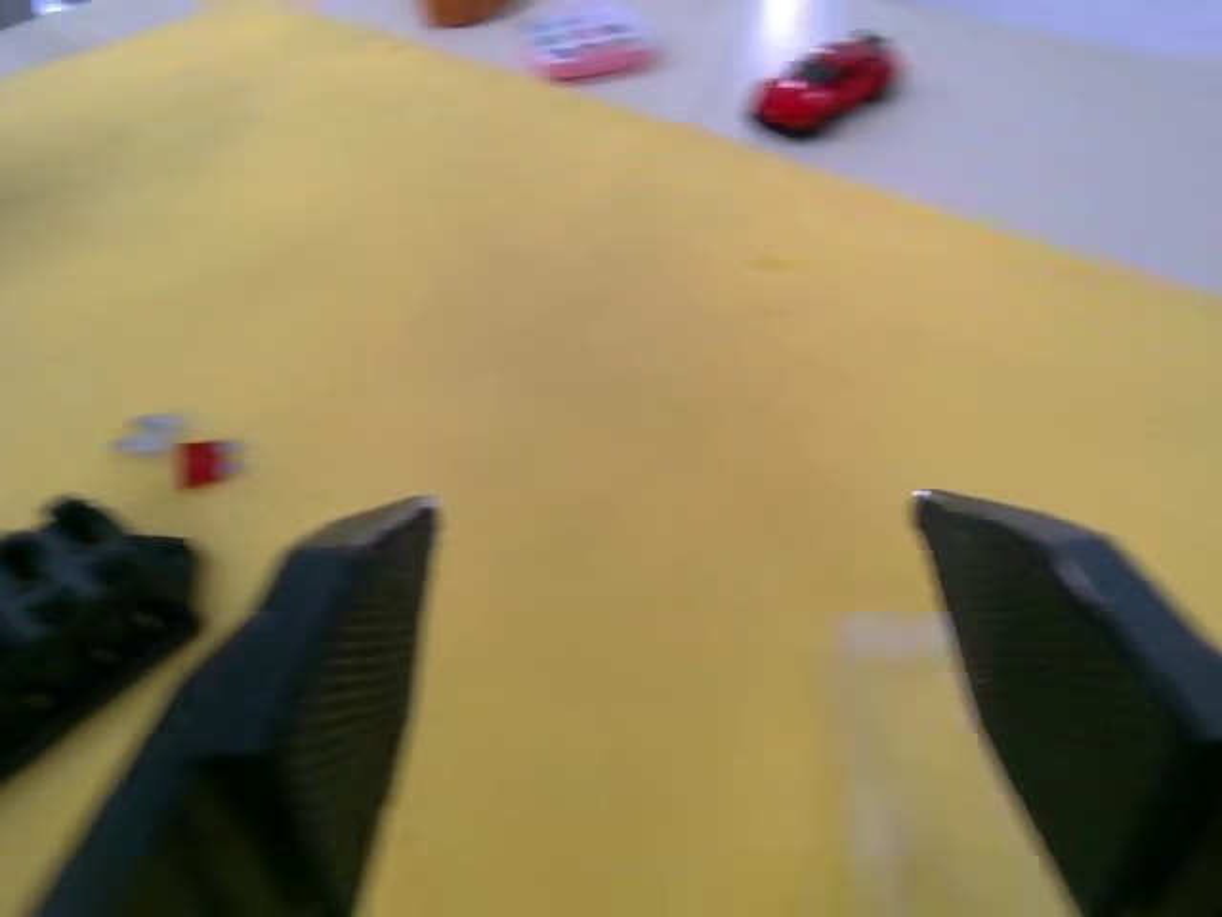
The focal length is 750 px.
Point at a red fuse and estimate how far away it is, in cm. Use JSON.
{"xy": [205, 463], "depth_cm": 24.5}
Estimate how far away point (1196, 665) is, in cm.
6.0
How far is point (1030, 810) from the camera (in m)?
0.08
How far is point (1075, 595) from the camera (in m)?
0.07
